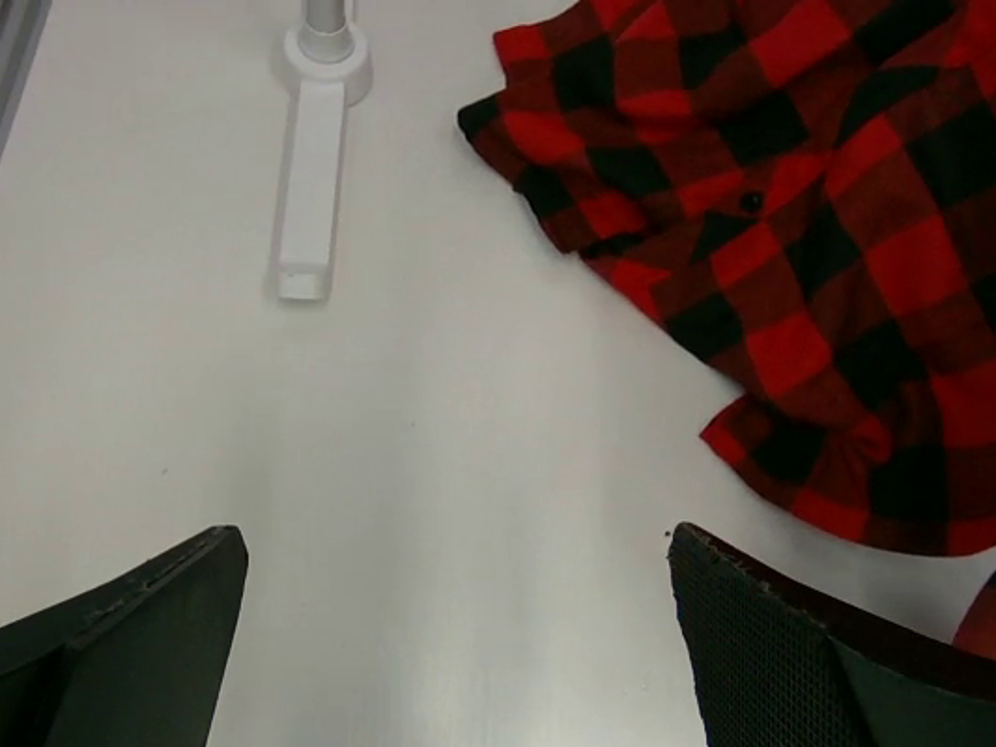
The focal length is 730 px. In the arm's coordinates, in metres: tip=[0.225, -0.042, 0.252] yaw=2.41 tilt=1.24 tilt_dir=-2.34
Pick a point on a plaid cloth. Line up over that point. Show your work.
Plaid cloth: at (795, 176)
Where the gripper would land: (405, 657)
Gap right in the picture ≈ 0.217 m
Gap up in the picture ≈ 0.262 m
Picture right, in the arm's axes = (cos(yaw), sin(yaw)) = (cos(2.41), sin(2.41)) = (-0.744, 0.668)
Picture up, in the arm's axes = (-sin(yaw), cos(yaw)) = (-0.668, -0.744)
Move = gap right × picture right + gap up × picture up = 0.217 × (-0.744, 0.668) + 0.262 × (-0.668, -0.744) = (-0.336, -0.050) m
New position = tip + move = (0.225, -0.042) + (-0.336, -0.050) = (-0.111, -0.092) m
Length of the move = √((-0.336)² + (-0.050)²) = 0.340 m
Already lined up (within 0.02 m)? 0.340 ≥ 0.02, so no
